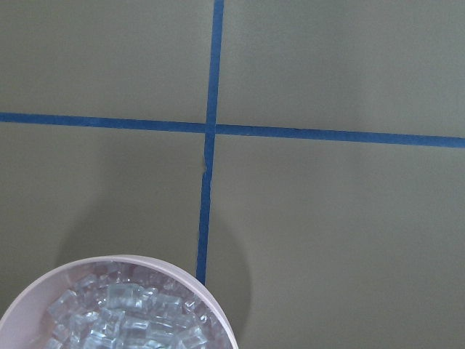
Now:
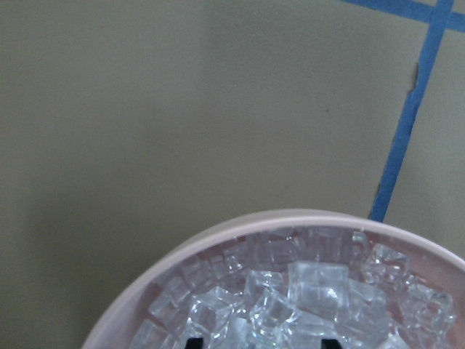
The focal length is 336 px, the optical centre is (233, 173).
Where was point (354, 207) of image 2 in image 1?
[186, 249]
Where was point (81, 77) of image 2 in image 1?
[13, 195]
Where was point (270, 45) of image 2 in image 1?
[116, 160]
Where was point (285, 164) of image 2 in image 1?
[137, 228]
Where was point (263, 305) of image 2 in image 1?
[103, 315]
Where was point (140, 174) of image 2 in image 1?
[52, 248]
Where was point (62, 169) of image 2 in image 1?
[7, 251]
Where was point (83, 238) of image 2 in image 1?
hidden
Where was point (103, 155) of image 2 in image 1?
[29, 239]
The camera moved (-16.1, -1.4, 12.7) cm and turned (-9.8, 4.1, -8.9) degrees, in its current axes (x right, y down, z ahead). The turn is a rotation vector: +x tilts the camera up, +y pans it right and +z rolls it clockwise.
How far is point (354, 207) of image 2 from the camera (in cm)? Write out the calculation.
In image 1: (186, 249)
Lens distortion: small
Corrected for the turn = (186, 249) rotated by (9.8, -4.1, 8.9) degrees = (156, 181)
Parallax in x = 156 − 354 = -198 px
Pixels from centre = 156 − 233 = -77 px
Depth = (focal length × move right − pixels from centre × move ahead) ÷ parallax = (336 × (-16.1) − (-77) × 12.7) ÷ (-198) = (-5409.6 − (-977.9)) ÷ (-198) = -4431.7 ÷ (-198) = 22.4 cm
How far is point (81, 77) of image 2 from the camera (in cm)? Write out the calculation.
In image 1: (13, 195)
Lens distortion: small
Corrected for the turn = (13, 195) rotated by (9.8, -4.1, 8.9) degrees = (-22, 99)
Parallax in x = -22 − 81 = -103 px
Pixels from centre = -22 − 233 = -255 px
Depth = (focal length × move right − pixels from centre × move ahead) ÷ parallax = (336 × (-16.1) − (-255) × 12.7) ÷ (-103) = (-5409.6 − (-3238.5)) ÷ (-103) = -2171.1 ÷ (-103) = 21.1 cm
